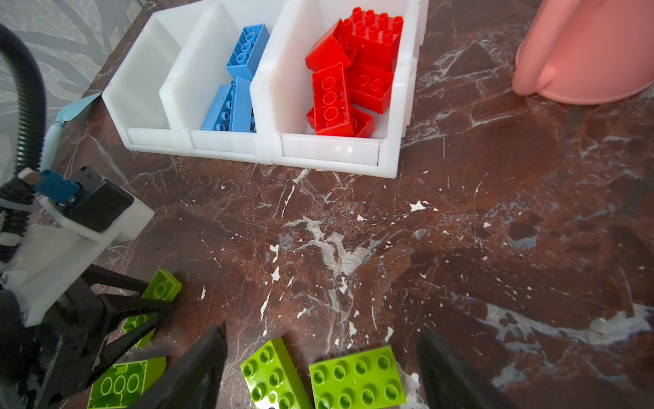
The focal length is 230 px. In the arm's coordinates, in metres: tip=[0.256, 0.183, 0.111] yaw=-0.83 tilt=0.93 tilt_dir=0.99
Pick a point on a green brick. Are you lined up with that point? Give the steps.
Green brick: at (355, 381)
Where the gripper would land, going straight down: (357, 327)
Gap right in the picture ≈ -0.003 m
Gap up in the picture ≈ -0.033 m
Picture right, in the arm's axes = (cos(yaw), sin(yaw)) = (cos(-0.83), sin(-0.83)) = (0.675, -0.738)
Picture up, in the arm's axes = (-sin(yaw), cos(yaw)) = (0.738, 0.675)
Move = gap right × picture right + gap up × picture up = -0.003 × (0.675, -0.738) + (-0.033) × (0.738, 0.675) = (-0.026, -0.020) m
Target = tip + move = (0.256, 0.183) + (-0.026, -0.020) = (0.230, 0.163) m
Length of the move = √((-0.026)² + (-0.020)²) = 0.033 m
Lined up (within 0.02 m)? 0.033 ≥ 0.02, so no
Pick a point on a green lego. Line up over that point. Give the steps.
Green lego: at (164, 287)
Where the gripper would land, going straight down: (357, 327)
Gap right in the picture ≈ -0.195 m
Gap up in the picture ≈ 0.034 m
Picture right, in the arm's axes = (cos(yaw), sin(yaw)) = (cos(-0.83), sin(-0.83)) = (0.675, -0.738)
Picture up, in the arm's axes = (-sin(yaw), cos(yaw)) = (0.738, 0.675)
Move = gap right × picture right + gap up × picture up = -0.195 × (0.675, -0.738) + 0.034 × (0.738, 0.675) = (-0.107, 0.167) m
Target = tip + move = (0.256, 0.183) + (-0.107, 0.167) = (0.149, 0.350) m
Length of the move = √((-0.107)² + 0.167²) = 0.198 m
Lined up before moving (within 0.02 m)? 0.198 ≥ 0.02, so no
